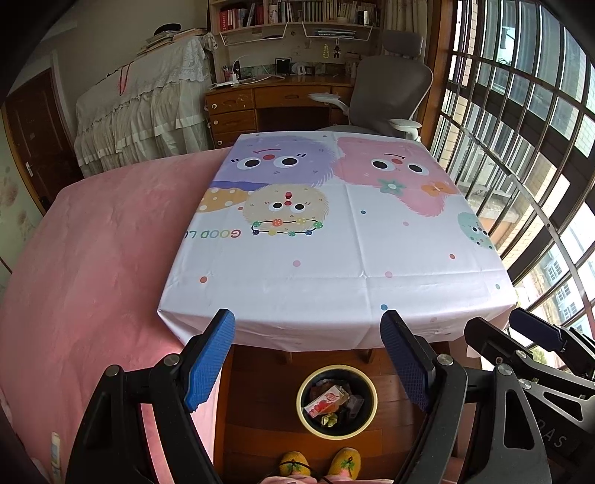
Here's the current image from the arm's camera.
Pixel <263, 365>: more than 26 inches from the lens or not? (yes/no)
yes
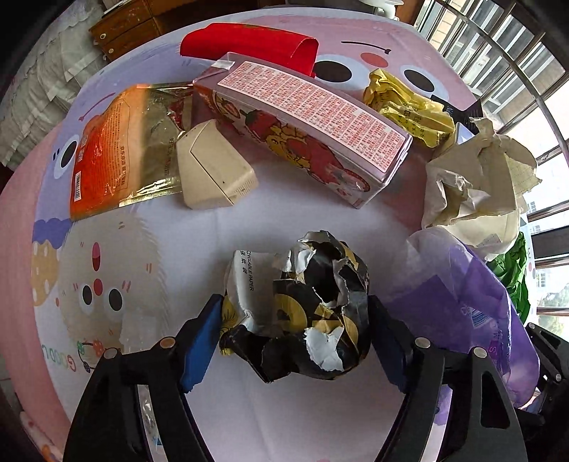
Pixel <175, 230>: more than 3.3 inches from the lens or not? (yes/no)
yes
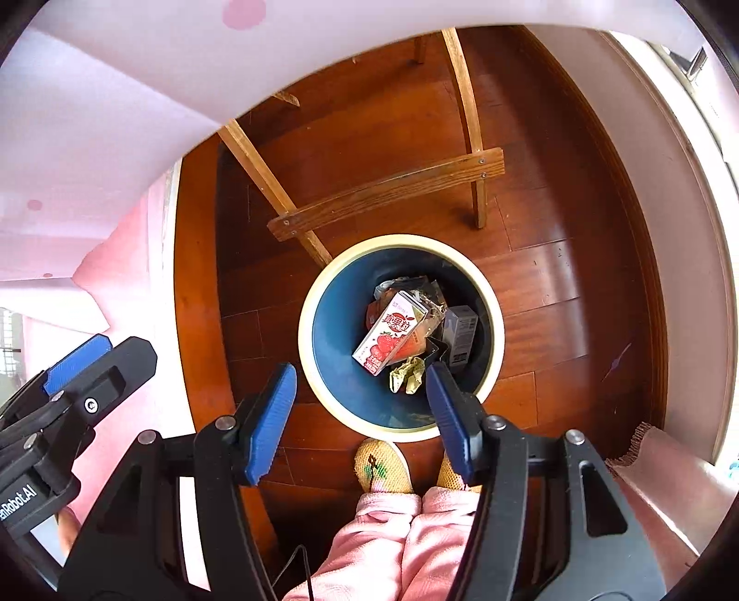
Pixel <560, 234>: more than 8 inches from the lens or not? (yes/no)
yes
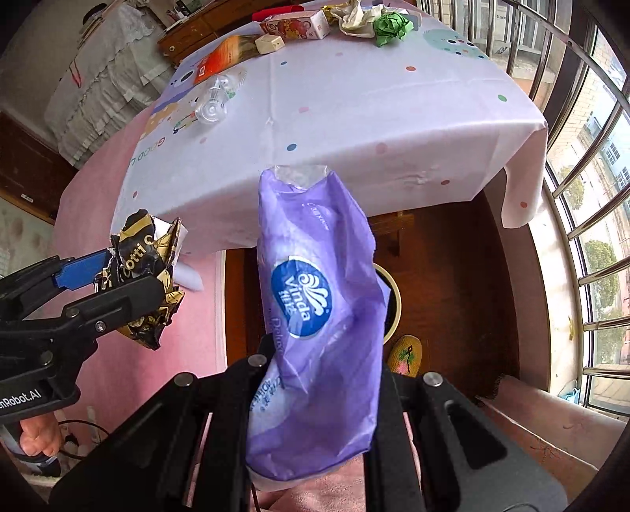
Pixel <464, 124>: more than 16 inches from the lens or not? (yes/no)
no
